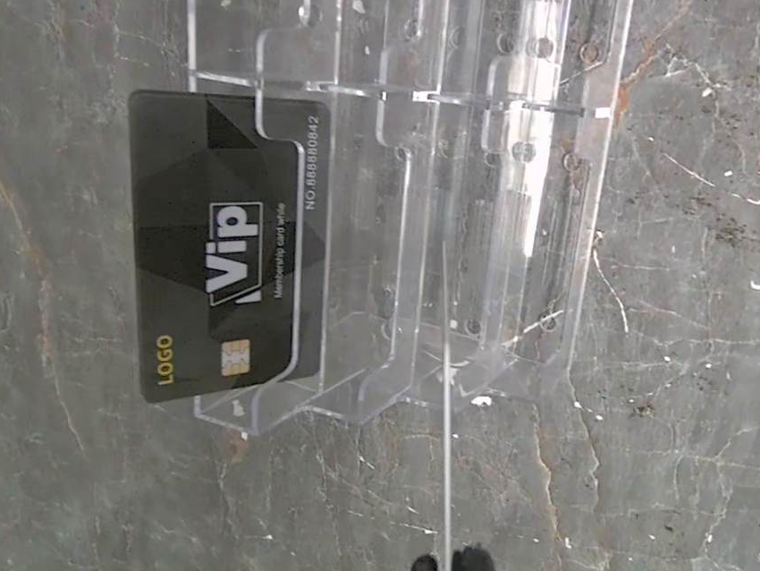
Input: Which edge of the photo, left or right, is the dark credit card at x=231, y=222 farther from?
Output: Right.
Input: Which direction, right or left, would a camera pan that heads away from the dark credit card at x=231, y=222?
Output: Right.
